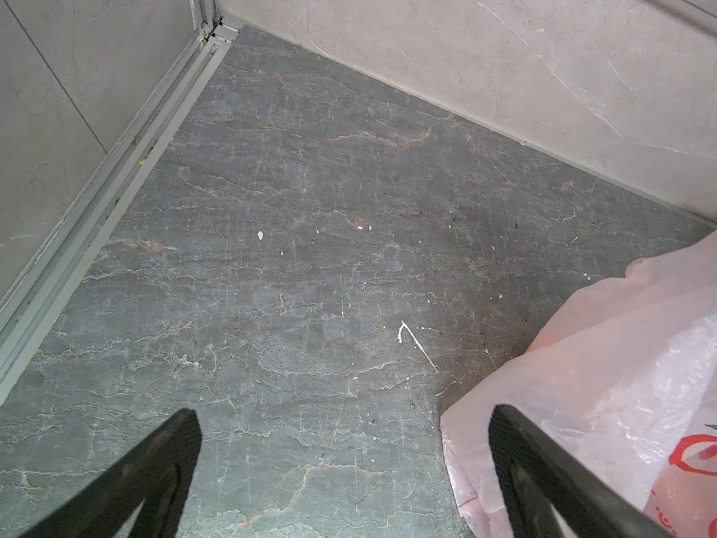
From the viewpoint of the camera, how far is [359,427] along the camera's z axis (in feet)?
1.075

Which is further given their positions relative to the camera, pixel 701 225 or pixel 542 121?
pixel 701 225

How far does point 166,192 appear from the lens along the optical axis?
1.143ft

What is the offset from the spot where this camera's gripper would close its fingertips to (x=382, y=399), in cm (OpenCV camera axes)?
(3.1, 8.8, 24.7)

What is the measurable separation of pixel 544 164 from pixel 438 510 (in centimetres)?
53.1

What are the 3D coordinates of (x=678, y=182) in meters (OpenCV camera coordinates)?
(0.613, -0.155, 0.597)

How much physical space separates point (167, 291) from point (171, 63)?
1.195 ft

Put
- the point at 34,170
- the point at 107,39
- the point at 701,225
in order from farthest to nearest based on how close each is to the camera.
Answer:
the point at 701,225, the point at 107,39, the point at 34,170

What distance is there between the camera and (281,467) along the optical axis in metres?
0.297

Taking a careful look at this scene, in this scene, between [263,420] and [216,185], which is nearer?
[263,420]

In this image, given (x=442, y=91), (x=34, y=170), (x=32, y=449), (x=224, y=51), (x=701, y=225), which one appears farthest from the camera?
(x=701, y=225)

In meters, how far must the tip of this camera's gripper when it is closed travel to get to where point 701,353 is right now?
0.183

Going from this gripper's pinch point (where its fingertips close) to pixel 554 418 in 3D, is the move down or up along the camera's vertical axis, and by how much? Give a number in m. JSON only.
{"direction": "down", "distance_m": 0.047}

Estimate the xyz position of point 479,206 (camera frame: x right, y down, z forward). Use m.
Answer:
(0.189, -0.093, 0.476)

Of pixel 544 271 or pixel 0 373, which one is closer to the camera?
pixel 0 373

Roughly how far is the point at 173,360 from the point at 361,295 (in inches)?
8.32

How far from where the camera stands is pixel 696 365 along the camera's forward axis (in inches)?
6.24

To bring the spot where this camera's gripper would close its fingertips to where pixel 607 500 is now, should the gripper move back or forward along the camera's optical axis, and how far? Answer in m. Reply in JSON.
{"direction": "back", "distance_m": 0.033}

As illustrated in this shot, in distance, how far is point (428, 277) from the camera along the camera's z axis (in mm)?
409

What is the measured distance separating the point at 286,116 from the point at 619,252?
58.5 centimetres

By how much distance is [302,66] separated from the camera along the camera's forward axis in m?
0.471

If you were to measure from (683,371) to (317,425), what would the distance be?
27.8 centimetres

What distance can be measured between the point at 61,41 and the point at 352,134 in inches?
13.26

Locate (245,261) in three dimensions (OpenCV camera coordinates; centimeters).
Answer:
(-13.3, -0.9, 34.9)

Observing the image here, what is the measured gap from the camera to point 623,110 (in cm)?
50.2

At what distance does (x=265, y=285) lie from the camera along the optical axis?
13.63 inches

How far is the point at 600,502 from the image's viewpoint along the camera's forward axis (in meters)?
0.063
